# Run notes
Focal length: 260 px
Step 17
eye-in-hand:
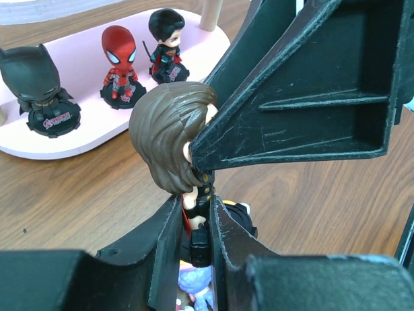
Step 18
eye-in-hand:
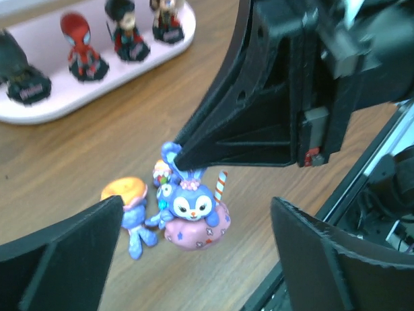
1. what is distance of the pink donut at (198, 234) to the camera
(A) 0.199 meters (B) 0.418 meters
(A) 0.199 meters
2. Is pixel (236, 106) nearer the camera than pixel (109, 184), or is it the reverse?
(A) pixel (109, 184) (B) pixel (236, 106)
(B) pixel (236, 106)
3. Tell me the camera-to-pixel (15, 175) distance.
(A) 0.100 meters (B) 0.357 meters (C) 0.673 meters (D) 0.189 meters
(B) 0.357 meters
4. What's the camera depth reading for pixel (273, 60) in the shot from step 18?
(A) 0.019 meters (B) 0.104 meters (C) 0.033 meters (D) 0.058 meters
(B) 0.104 meters
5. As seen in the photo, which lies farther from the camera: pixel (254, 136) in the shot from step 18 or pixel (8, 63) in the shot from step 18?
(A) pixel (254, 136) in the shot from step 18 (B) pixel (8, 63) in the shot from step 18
(B) pixel (8, 63) in the shot from step 18
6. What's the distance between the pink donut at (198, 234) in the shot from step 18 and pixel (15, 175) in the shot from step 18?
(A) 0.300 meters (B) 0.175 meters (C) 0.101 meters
(A) 0.300 meters
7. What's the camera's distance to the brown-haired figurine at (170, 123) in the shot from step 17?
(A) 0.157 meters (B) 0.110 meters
(B) 0.110 meters
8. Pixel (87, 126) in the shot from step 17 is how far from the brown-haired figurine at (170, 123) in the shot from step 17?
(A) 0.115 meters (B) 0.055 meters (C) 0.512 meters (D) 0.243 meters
(D) 0.243 meters
